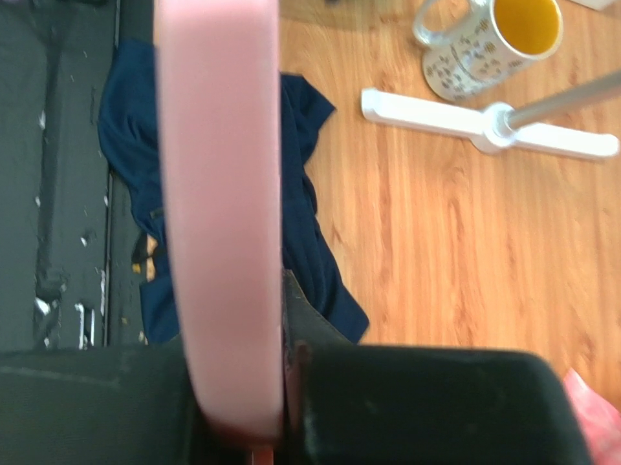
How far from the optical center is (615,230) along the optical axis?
2.022 feet

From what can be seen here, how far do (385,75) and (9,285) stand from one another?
465mm

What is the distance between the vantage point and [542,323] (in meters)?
0.557

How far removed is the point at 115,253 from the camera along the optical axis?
394 mm

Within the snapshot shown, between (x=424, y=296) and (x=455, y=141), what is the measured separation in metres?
0.198

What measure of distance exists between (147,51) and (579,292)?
60.3cm

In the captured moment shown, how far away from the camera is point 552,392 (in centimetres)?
3.5

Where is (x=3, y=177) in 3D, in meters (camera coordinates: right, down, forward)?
(-0.285, -0.052, 0.358)

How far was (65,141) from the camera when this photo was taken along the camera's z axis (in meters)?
0.382

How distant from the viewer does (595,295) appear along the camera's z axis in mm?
591

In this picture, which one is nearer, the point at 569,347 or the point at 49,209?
the point at 49,209

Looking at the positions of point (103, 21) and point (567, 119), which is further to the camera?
point (567, 119)

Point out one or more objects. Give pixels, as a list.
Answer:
- blurred hanger (218, 194)

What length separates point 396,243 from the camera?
19.60 inches

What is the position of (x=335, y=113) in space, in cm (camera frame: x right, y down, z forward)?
(2.8, -13.8, 48.8)

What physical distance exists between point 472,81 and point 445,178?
114 mm

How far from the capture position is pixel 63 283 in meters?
0.370

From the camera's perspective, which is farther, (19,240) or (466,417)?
(19,240)
